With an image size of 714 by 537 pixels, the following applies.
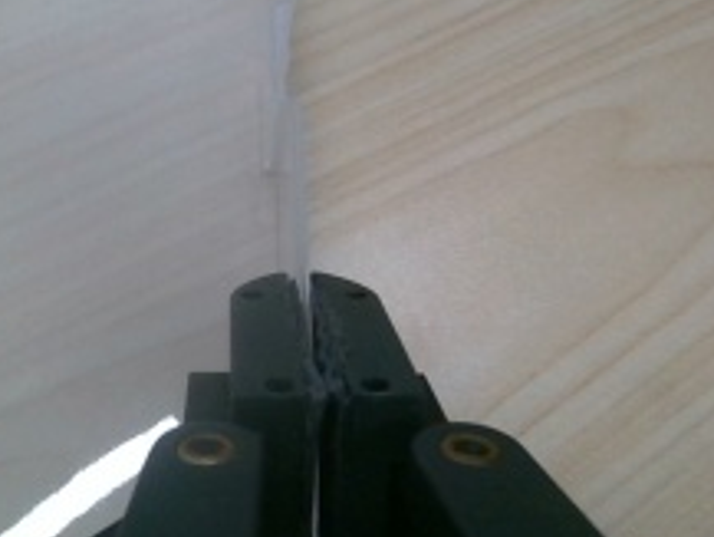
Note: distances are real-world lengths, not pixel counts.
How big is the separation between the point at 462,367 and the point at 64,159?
0.081 m

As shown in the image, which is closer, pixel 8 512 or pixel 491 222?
pixel 8 512

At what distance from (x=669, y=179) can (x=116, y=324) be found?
10.8 centimetres

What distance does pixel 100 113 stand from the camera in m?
0.133

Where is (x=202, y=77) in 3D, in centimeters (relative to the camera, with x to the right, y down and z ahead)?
(-3.1, -3.8, 14.1)

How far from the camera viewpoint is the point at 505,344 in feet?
0.415

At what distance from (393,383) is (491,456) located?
0.012 m

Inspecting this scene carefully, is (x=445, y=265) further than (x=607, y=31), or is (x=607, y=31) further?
(x=607, y=31)

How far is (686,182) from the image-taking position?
15.0cm

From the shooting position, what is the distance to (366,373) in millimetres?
79

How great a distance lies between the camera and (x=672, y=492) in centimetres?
12.0

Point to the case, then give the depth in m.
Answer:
(291, 143), 0.134 m

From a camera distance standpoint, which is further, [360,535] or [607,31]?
[607,31]

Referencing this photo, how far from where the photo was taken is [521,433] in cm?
12.0

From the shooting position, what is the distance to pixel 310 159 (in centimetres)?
13.7

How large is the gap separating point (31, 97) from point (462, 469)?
0.360 feet

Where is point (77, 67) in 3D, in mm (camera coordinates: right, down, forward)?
(-56, -41, 137)

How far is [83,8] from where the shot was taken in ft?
0.474
